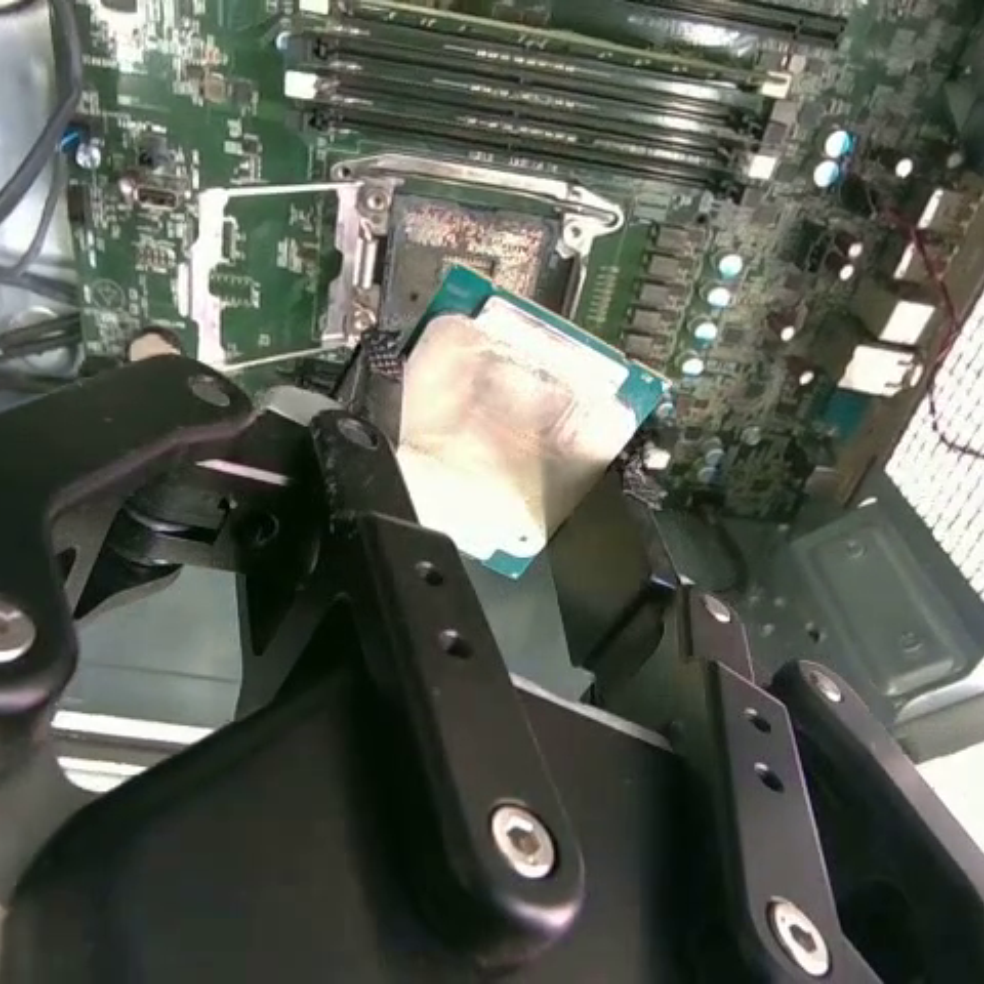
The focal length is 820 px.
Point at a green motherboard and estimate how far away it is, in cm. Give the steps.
Location: (640, 162)
Endpoints: (78, 258), (868, 258)
Apparent size = 868 − 78 = 790 px
True size ≈ 28.6 cm
Depth = focal length × true size / apparent size = 820 × 28.6 / 790 = 29.7 cm
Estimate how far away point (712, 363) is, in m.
0.317
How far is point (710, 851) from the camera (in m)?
0.074
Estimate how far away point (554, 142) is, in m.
0.270
